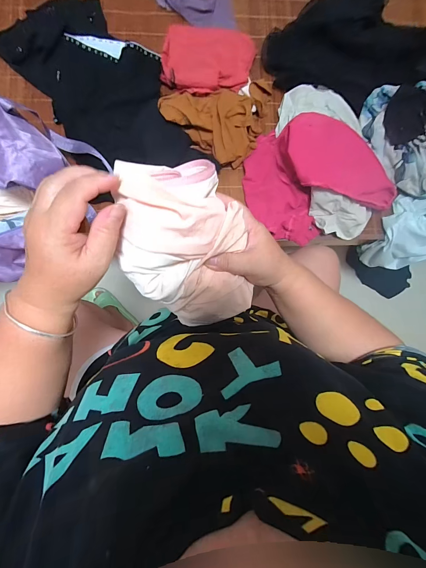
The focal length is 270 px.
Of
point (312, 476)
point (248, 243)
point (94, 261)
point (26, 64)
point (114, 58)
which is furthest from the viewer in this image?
point (26, 64)

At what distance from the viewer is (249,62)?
74.7 centimetres

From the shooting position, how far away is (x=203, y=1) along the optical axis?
0.77 m

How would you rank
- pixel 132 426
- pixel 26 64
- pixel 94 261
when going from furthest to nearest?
pixel 26 64 > pixel 94 261 > pixel 132 426

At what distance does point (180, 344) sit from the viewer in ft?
0.94

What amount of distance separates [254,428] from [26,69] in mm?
1017

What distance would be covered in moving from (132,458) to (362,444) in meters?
0.15

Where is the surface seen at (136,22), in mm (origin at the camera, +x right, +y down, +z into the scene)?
(-221, -756, 784)

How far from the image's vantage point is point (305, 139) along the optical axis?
2.022 ft

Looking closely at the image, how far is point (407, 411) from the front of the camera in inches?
7.90

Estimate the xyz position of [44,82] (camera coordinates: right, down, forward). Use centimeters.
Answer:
(-44.0, -52.4, 70.5)

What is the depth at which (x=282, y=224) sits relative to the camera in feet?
2.16

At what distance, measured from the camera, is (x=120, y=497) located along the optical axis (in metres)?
0.17

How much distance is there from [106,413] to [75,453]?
0.03m

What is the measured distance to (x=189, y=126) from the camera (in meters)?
0.68

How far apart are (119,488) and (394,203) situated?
86.8 centimetres

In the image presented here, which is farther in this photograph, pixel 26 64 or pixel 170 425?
pixel 26 64

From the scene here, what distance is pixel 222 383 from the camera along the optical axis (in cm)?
23.6

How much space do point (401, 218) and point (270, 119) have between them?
44.8cm

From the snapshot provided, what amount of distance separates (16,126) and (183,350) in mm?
561

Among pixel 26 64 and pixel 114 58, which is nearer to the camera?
pixel 114 58

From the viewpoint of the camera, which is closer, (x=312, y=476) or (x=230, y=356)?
(x=312, y=476)

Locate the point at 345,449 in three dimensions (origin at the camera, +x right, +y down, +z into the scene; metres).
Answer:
(0.084, 0.105, 0.172)
